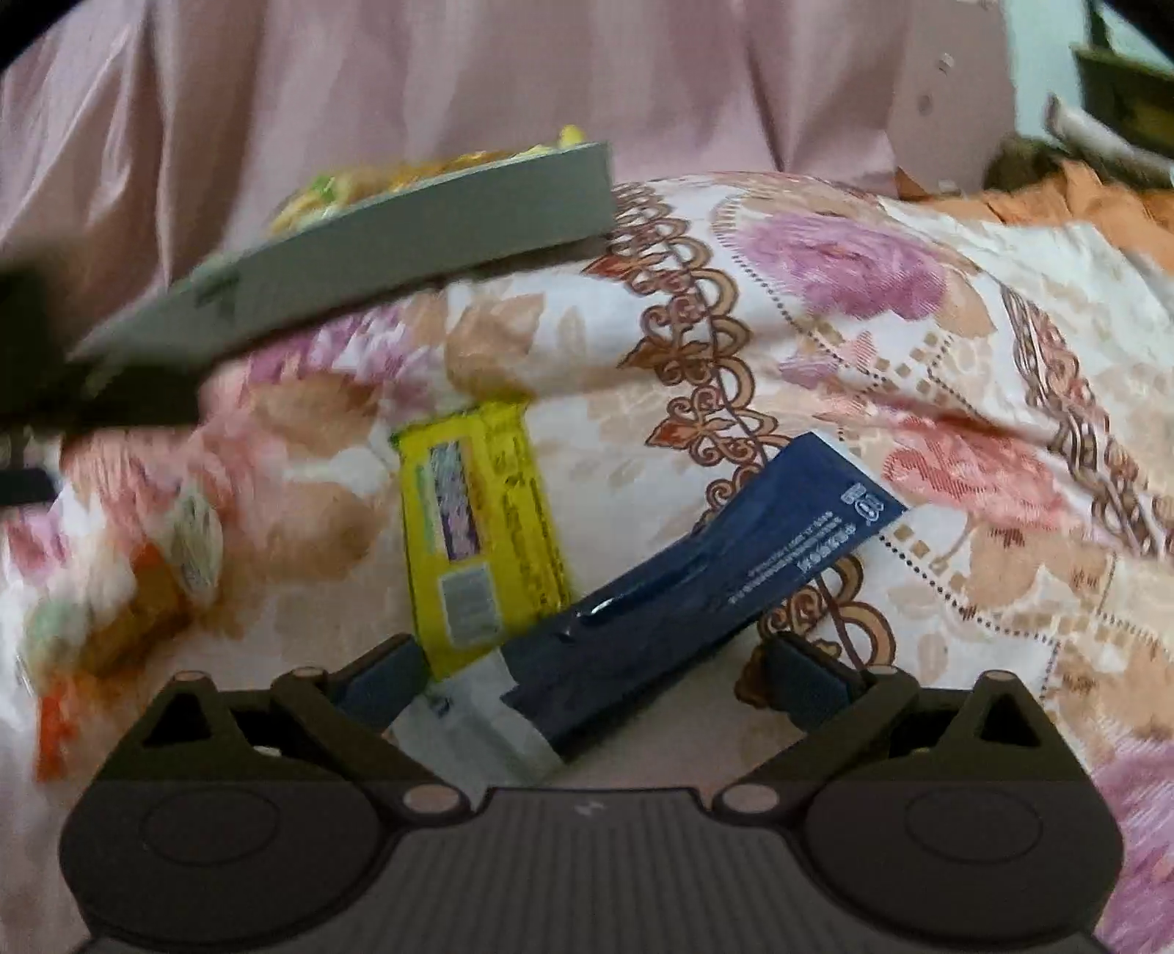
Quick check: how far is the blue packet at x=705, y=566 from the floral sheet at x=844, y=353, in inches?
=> 4.3 in.
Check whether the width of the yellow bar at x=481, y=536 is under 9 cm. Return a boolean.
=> True
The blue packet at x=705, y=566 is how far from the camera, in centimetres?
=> 15.0 cm.
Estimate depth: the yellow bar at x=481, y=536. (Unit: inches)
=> 6.7 in.
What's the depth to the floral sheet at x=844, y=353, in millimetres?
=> 190 mm.
